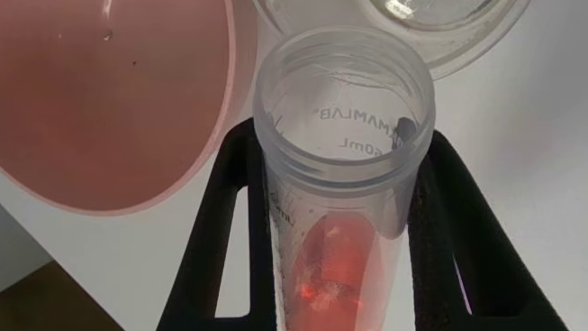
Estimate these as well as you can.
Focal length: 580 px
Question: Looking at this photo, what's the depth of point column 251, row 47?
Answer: 23.3 centimetres.

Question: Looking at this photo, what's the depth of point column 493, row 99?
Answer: 25.0 centimetres.

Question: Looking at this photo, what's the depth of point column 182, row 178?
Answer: 22.3 centimetres.

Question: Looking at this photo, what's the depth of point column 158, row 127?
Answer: 28.8 centimetres.

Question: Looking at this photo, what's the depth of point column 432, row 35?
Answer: 25.0 centimetres.

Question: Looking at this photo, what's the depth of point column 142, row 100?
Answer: 29.5 centimetres.

